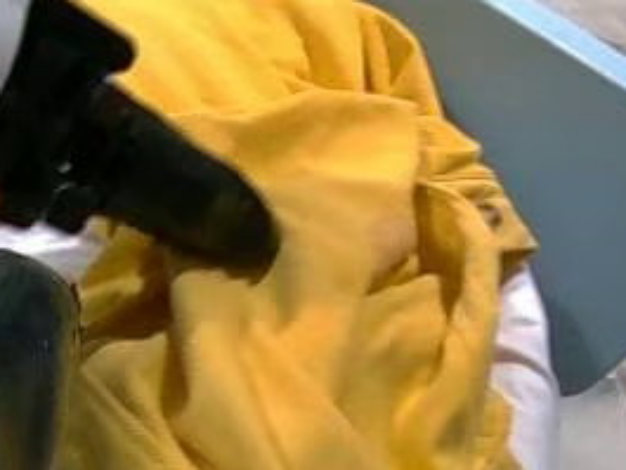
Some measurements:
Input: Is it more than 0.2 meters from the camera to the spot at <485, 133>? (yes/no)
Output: yes
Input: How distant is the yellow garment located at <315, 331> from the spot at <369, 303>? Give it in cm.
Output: around 2.9 centimeters
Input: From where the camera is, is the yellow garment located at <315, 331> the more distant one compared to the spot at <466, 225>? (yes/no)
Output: no
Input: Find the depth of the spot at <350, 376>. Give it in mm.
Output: around 299 millimeters
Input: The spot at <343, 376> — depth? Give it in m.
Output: around 0.297 meters
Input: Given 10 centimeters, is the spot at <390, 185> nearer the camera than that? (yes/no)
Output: no
